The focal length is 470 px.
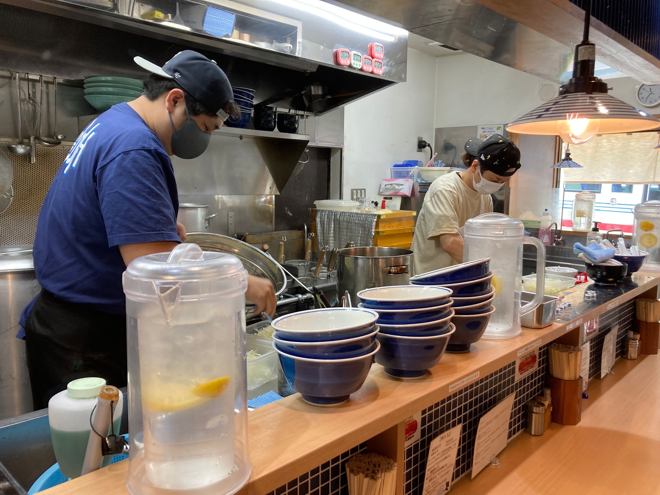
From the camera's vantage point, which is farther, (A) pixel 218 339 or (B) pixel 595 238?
(B) pixel 595 238

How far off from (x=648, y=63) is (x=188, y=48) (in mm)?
2591

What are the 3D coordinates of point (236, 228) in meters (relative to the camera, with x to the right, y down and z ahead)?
(-0.79, -0.16, 3.97)

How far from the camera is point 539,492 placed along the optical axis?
1.31 meters

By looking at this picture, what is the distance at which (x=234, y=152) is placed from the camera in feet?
12.6

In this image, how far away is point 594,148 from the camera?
18.8ft

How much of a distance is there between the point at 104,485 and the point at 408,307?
24.9 inches

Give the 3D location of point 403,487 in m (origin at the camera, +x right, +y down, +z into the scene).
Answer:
(0.17, 0.56, 1.12)

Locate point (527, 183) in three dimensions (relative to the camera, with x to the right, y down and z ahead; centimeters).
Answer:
(251, -81, 603)

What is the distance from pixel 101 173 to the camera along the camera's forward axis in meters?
1.35

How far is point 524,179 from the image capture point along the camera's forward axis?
5992mm

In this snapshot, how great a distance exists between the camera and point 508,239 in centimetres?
138

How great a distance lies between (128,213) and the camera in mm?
1290

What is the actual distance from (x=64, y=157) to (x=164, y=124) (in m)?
1.59

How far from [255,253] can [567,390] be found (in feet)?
5.65

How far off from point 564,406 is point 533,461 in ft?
1.14

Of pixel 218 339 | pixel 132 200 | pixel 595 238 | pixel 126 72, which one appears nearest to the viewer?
pixel 218 339

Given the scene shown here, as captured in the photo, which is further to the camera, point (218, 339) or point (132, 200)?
point (132, 200)

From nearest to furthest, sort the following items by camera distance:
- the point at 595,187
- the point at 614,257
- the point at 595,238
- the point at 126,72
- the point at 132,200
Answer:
the point at 132,200 → the point at 614,257 → the point at 126,72 → the point at 595,238 → the point at 595,187

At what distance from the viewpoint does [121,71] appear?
3049 millimetres

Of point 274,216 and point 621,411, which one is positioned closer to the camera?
point 621,411

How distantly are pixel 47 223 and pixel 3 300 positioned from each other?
1.15 metres

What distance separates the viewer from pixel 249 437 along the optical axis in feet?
2.73
